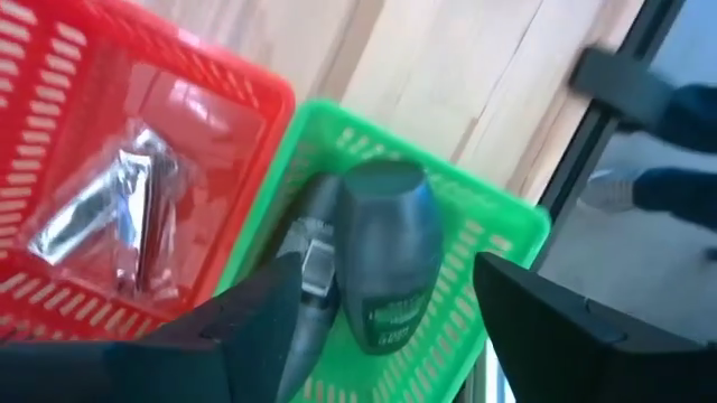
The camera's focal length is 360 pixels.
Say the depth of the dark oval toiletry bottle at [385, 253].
14.0 cm
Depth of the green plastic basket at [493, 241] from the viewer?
16.2 cm
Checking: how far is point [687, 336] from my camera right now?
123.4 cm
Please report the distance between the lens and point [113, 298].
18.8 cm
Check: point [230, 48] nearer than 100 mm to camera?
no
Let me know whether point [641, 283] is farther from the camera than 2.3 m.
no
